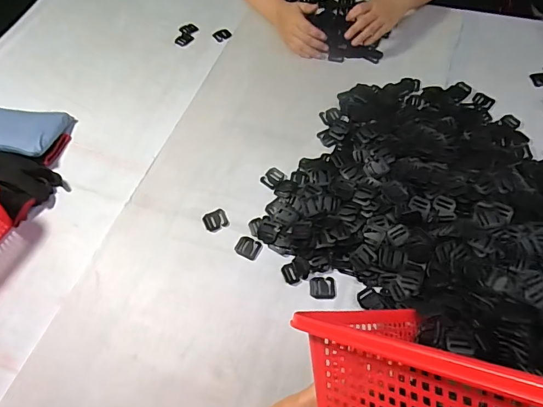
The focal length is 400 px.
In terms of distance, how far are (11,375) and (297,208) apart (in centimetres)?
45.0

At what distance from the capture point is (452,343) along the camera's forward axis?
1.388 ft

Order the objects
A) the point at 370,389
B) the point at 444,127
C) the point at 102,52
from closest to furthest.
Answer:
the point at 370,389, the point at 444,127, the point at 102,52

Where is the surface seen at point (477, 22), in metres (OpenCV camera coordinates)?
(0.427, -0.376, 0.826)

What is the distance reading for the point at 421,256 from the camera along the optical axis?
54.4cm

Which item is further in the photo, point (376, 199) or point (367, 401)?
point (376, 199)

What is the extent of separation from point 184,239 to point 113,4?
63.3 cm

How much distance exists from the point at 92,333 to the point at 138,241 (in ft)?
0.476

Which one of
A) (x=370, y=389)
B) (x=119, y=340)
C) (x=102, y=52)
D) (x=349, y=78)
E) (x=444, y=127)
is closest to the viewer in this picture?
(x=370, y=389)

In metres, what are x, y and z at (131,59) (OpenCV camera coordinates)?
(-0.292, -0.299, 0.827)

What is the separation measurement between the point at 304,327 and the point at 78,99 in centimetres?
67.3

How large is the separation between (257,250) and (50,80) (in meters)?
0.570

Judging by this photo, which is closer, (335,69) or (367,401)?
(367,401)

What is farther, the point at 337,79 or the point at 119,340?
the point at 337,79

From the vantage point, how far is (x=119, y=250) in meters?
0.616

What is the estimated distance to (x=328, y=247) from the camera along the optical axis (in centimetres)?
56.8

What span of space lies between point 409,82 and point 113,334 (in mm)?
652

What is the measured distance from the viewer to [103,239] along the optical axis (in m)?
0.627

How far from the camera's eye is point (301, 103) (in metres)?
0.740

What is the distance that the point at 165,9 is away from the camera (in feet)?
2.895

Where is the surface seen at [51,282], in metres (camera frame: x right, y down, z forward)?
(-0.323, 0.117, 0.585)

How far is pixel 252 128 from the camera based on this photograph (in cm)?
72.6

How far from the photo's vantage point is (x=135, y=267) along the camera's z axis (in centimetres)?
60.0
